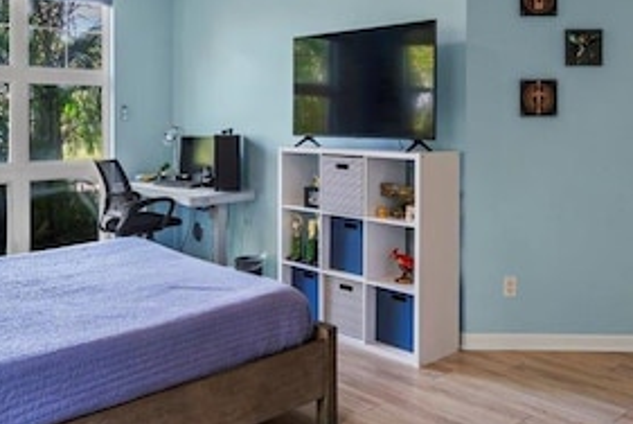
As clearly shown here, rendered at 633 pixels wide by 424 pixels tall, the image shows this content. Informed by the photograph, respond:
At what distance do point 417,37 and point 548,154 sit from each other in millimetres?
977

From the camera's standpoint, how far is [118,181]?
4.85 m

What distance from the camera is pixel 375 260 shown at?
3.83 meters

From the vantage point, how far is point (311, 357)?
2.84 m

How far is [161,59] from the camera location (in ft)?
18.2

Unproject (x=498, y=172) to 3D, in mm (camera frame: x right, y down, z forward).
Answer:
(1017, -238, 3702)

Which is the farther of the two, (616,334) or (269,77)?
(269,77)

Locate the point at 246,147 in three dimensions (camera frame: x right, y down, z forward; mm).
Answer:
(-540, -516, 5059)

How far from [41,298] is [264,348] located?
937 mm

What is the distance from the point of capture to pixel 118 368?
7.49 feet

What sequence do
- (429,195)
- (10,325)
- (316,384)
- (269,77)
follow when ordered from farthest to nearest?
(269,77) > (429,195) > (316,384) > (10,325)

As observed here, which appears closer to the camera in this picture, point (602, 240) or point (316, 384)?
point (316, 384)

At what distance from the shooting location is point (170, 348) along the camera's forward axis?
2418 mm

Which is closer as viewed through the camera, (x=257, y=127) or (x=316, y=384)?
(x=316, y=384)

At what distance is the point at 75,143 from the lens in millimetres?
5247

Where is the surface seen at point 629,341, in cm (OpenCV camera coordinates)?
(172, 68, 378)

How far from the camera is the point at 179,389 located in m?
2.43

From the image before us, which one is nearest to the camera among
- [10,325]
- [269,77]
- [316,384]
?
[10,325]

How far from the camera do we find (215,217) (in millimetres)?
4868

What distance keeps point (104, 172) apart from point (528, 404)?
127 inches

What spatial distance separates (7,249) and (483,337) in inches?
136

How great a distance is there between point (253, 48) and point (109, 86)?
132 cm

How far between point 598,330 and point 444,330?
857mm
